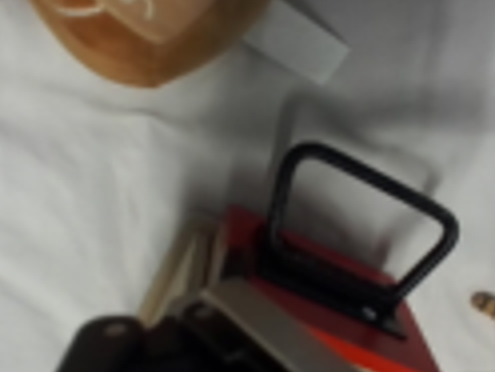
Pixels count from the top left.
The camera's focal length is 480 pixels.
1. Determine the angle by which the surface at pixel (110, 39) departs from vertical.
About 69°
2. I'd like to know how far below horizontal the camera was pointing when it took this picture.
About 67°
